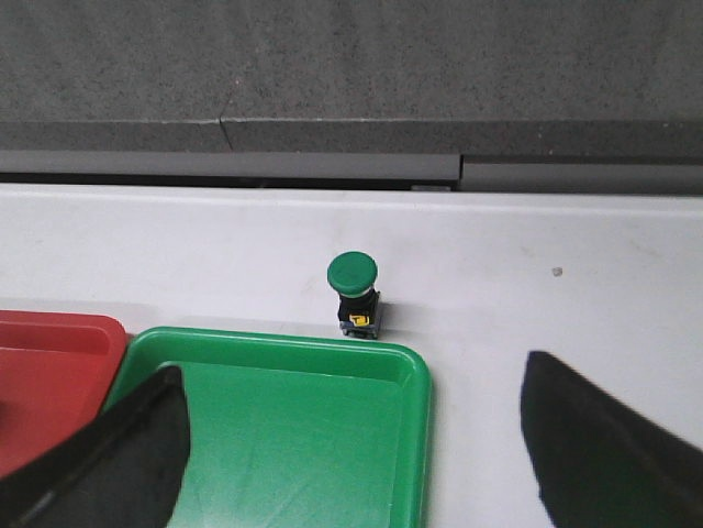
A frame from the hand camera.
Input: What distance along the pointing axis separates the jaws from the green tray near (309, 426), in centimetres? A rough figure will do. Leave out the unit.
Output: 24
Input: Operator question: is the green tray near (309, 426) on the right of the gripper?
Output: no
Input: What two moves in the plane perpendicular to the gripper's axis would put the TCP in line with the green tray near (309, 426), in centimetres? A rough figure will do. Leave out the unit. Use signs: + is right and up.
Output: -3, -20
